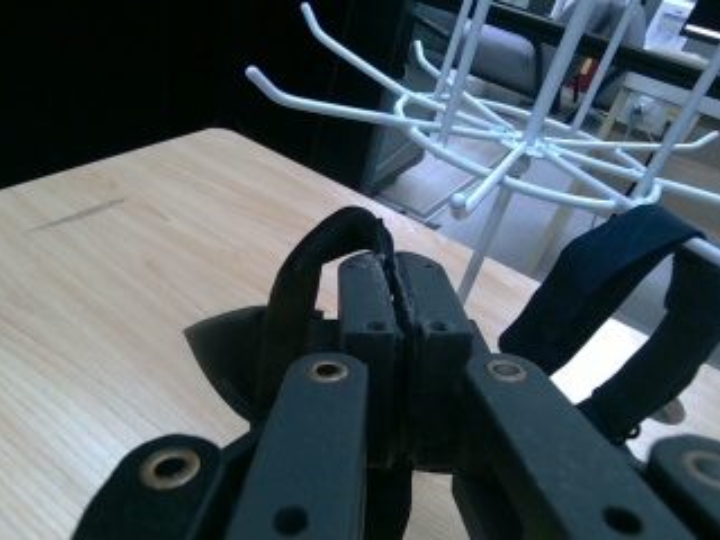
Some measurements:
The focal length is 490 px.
Nearer to camera: the point at [154, 381], or the point at [516, 25]?
Options: the point at [154, 381] | the point at [516, 25]
the point at [154, 381]
I want to know how far the point at [628, 365] is from the camera.
Options: 3 cm | 16 cm | 5 cm | 9 cm
16 cm
How far off is the point at [505, 248] from whoever took this picture?
Options: 181 cm | 102 cm | 321 cm | 58 cm
181 cm
Estimate the distance that separates the point at [676, 79] and the point at [505, 248].
Options: 152 cm | 244 cm | 59 cm | 95 cm
95 cm
depth of the point at [349, 46]
Options: 127 cm | 204 cm
127 cm
Range to the point at [176, 93]?
Options: 62 cm | 132 cm | 280 cm | 29 cm
132 cm
So how far away from us is the point at [676, 79] in this picture?
Options: 27 cm | 90 cm | 50 cm
90 cm
Determine the distance from the point at [516, 25] to the point at [628, 365].
Options: 99 cm | 48 cm
99 cm
